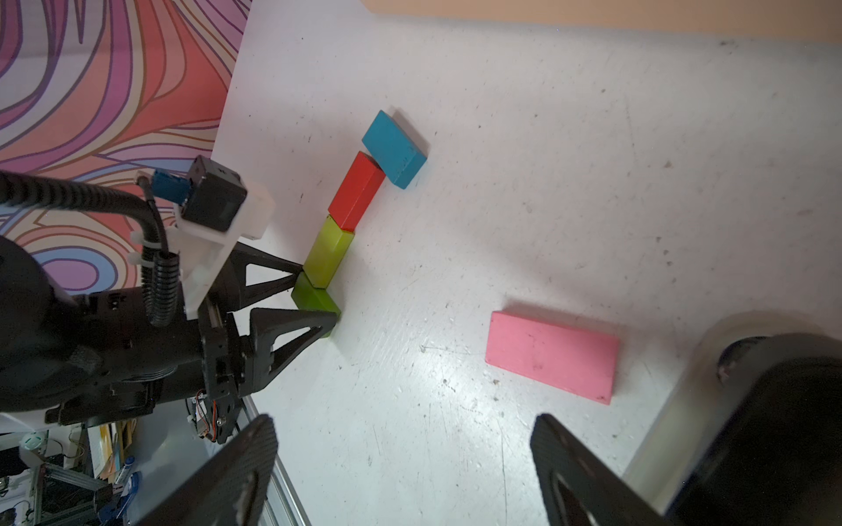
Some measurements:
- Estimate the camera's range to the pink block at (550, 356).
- 0.151 metres
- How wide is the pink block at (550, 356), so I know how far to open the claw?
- 0.029 metres
